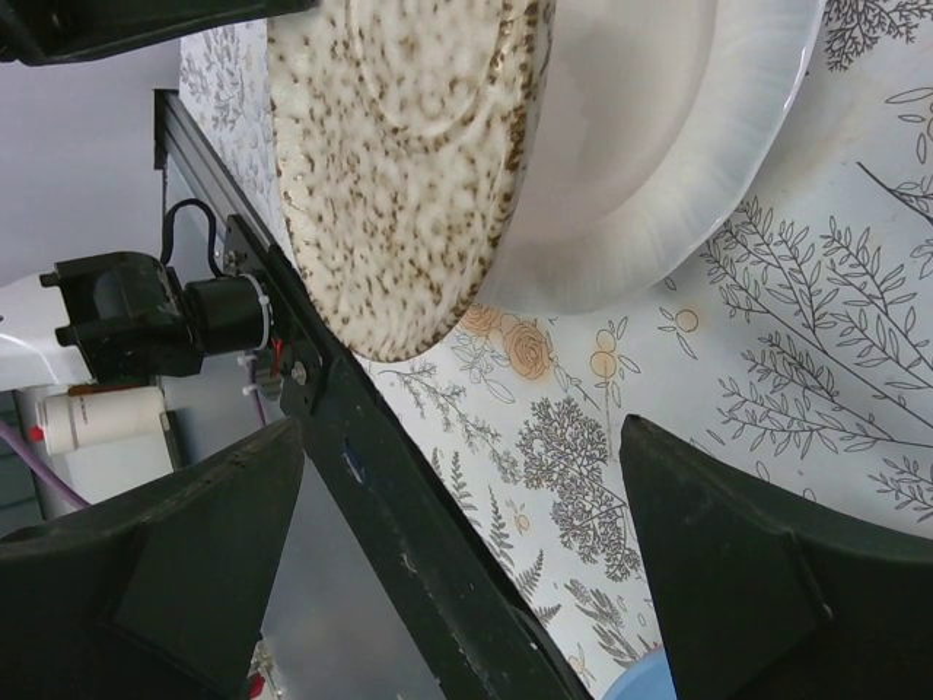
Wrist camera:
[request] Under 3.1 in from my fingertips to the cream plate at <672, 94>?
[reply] Nope
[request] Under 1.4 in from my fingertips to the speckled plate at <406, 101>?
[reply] Nope
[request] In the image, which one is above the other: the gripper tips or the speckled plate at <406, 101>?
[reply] The speckled plate at <406, 101>
